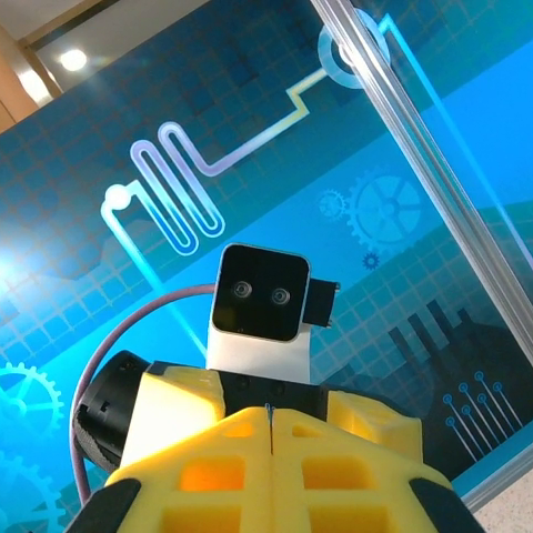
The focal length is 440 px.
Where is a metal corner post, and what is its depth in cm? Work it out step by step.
Pixel: (384, 89)
Edge pixels: (438, 210), (464, 194)
Size in pixels = sqrt((464 - 438)**2 + (210 - 194)**2) = 31 px
Actual size ~ 5.0 cm
Distance from the camera = focal length * actual size / size in pixels = 440 * 5.0 / 31 = 71.0 cm
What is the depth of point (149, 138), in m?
0.71
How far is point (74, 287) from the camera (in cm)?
70.9
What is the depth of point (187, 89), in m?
0.71
